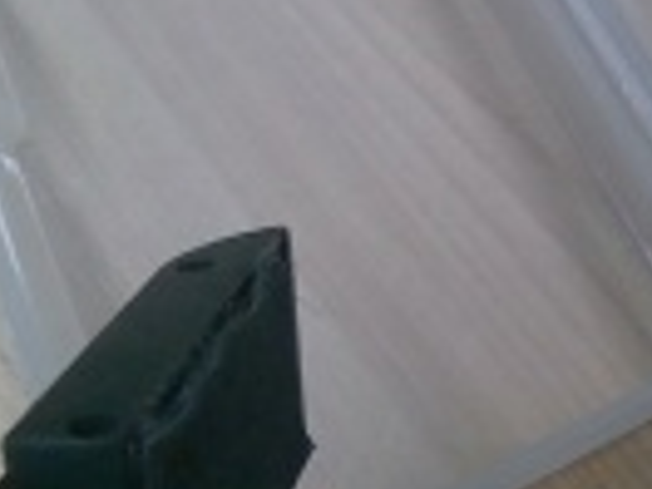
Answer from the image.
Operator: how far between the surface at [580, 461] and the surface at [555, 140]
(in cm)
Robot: Straight line: 4.2 centimeters.
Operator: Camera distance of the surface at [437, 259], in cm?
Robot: About 13.7 centimeters.
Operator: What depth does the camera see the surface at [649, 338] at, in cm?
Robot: That's 12.8 centimeters.
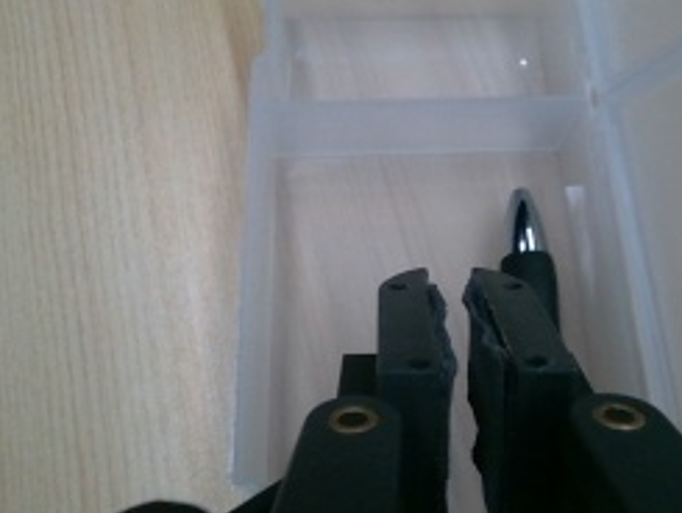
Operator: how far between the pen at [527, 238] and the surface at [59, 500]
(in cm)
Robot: Straight line: 10.8 centimeters.
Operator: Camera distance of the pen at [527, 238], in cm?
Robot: About 12.8 centimeters.
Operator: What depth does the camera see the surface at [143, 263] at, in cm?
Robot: That's 13.7 centimeters.
